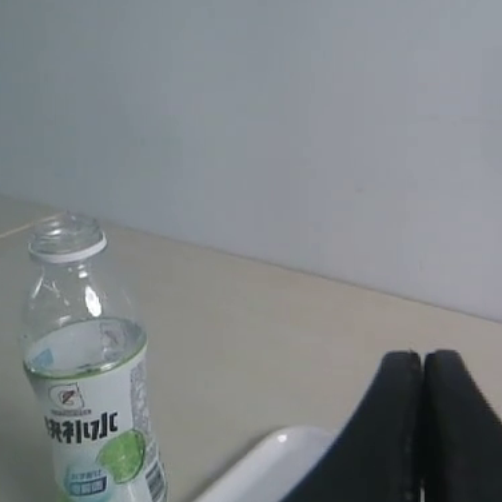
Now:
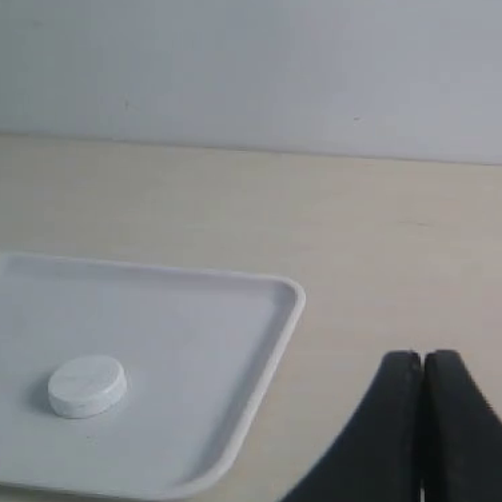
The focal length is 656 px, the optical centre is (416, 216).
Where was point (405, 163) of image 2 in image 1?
out of view
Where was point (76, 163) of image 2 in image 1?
[373, 321]
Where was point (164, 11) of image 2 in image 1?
[474, 196]
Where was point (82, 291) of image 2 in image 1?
hidden
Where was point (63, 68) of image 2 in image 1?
[376, 231]
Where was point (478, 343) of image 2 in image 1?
out of view
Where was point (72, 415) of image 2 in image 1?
out of view
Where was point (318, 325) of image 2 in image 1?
out of view
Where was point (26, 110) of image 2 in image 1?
[339, 259]
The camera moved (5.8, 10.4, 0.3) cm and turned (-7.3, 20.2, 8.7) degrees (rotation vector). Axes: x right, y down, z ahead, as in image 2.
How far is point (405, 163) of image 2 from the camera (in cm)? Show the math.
Same point in image 1: out of view, so can't triangulate
Depth by eye ≈ 69.2 cm
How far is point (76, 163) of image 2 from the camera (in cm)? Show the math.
Same point in image 1: (373, 321)
Lens distortion: small
With the camera's turn undone = (373, 321) rotated by (7.3, -20.2, -8.7) degrees = (139, 266)
Shift in y = 266 − 163 = 103 px
Pixels from centre = 266 − 216 = 50 px
Depth = (focal length × move down − pixels from centre × move ahead) / shift = (656 × 10.4 − 50 × 0.3) / 103 = (6822.4 − 15) / 103 = 6807.4 / 103 = 66.1 cm
